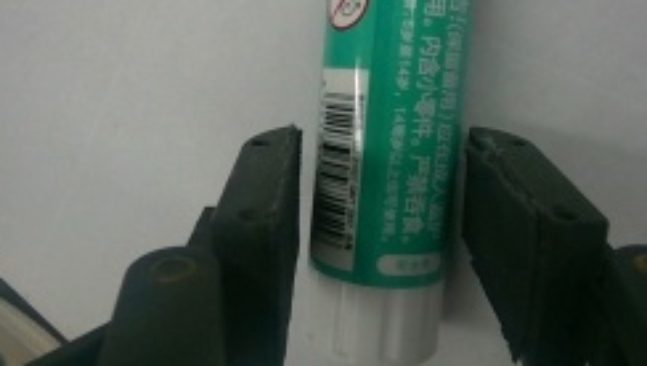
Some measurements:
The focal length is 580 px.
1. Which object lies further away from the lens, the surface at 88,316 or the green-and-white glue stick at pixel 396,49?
The surface at 88,316.
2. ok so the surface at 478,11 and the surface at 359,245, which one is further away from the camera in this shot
The surface at 478,11.
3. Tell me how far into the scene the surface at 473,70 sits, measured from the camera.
Approximately 10.7 centimetres.
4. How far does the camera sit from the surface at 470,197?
Approximately 8.7 centimetres.
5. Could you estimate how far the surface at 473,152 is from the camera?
Approximately 8.5 centimetres.
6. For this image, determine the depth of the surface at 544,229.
Approximately 6.8 centimetres.
